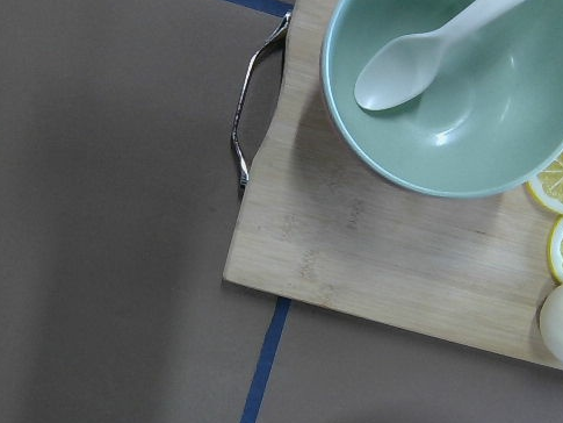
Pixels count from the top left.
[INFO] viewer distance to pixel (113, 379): 350 mm
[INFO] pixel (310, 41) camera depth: 338 mm
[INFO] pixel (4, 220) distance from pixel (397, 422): 289 mm
